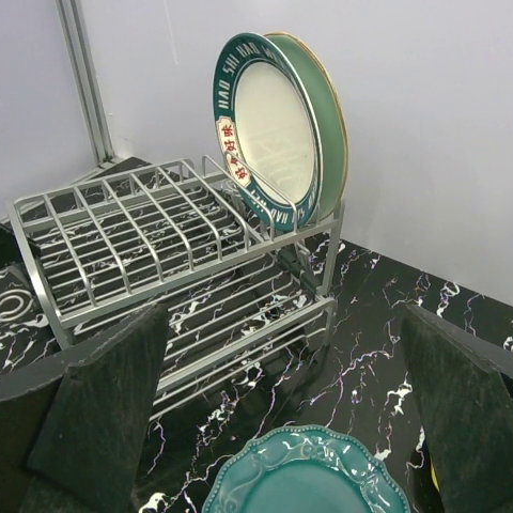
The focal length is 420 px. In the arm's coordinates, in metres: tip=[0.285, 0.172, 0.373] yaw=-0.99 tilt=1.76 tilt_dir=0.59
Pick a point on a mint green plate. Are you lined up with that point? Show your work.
Mint green plate: at (331, 107)
Spot straight below the gripper: below the image
Offset right in the image: about 0.042 m
Offset up in the image: about 0.261 m
Image right, in the arm's axes = (cos(yaw), sin(yaw)) = (cos(-0.99), sin(-0.99)) = (0.549, -0.836)
Image up, in the arm's axes = (-sin(yaw), cos(yaw)) = (0.836, 0.549)
Move = offset right * image right + offset up * image up = 0.042 * (0.549, -0.836) + 0.261 * (0.836, 0.549) = (0.241, 0.108) m
Target = tip + move = (0.285, 0.172) + (0.241, 0.108) = (0.526, 0.280) m
Length of the move = sqrt(0.241^2 + 0.108^2) = 0.264 m
Lined up (within 0.02 m)? 0.264 >= 0.02, so no
